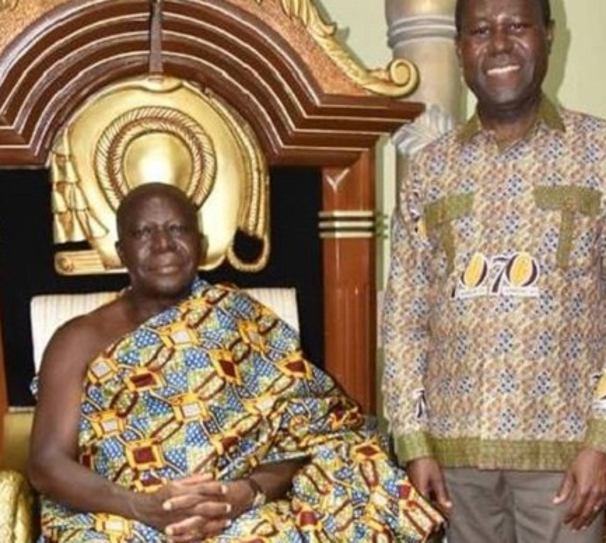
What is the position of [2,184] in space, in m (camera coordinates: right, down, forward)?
(-0.72, -0.21, 2.29)

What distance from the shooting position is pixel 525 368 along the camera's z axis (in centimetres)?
174

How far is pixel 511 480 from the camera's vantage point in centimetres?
179

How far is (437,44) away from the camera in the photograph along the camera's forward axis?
257 cm

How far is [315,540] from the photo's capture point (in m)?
1.78

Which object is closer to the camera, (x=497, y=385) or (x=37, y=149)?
(x=497, y=385)

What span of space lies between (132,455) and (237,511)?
0.78 feet

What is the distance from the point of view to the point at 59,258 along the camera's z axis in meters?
2.35

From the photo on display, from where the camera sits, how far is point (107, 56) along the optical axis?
91.3 inches

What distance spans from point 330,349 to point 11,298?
2.63ft

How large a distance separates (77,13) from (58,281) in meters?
0.64

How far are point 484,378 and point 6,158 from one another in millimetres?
1244

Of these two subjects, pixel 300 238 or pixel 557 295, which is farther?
pixel 300 238

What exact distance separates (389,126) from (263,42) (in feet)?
1.25

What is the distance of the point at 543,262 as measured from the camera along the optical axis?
1.73m

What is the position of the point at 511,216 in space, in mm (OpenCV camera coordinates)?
(391, -104, 1761)

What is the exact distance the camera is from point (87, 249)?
7.78ft

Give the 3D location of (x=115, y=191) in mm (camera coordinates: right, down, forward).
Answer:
(-461, -197, 2350)

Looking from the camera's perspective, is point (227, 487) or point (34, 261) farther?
point (34, 261)

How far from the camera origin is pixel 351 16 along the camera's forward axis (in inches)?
114

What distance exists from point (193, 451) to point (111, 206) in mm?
758
